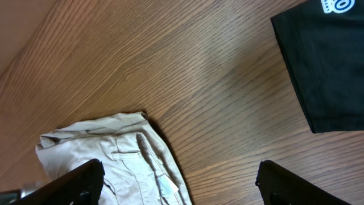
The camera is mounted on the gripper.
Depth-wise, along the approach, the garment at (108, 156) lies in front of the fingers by 18.4cm.
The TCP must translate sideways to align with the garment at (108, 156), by 12.9cm left.
